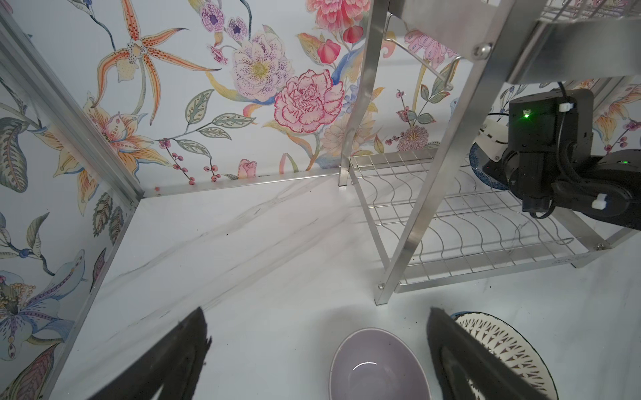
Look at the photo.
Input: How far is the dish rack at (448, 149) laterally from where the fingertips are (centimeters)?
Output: right: 10.0
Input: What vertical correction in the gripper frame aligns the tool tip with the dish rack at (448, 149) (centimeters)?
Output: up: 4.1
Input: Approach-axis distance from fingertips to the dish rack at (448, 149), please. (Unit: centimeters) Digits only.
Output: 10.3
